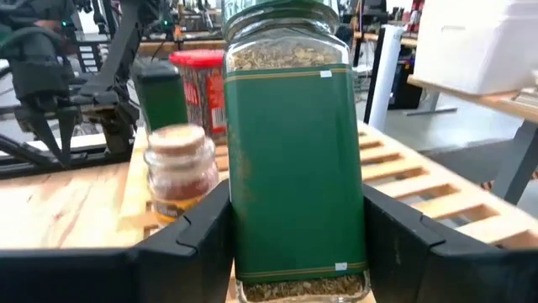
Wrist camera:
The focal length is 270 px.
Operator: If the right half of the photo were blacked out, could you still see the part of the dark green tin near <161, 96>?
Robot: Yes.
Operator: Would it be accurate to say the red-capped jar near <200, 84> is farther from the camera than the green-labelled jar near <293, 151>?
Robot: Yes.
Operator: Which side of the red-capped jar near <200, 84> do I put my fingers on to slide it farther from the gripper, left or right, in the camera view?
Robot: Right.
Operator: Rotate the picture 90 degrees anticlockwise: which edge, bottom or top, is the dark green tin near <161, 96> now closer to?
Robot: Bottom.
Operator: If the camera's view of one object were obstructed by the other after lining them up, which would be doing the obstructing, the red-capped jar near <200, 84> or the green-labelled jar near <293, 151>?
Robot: The green-labelled jar.
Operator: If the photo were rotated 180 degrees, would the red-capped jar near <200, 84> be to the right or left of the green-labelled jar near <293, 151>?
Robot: Right.
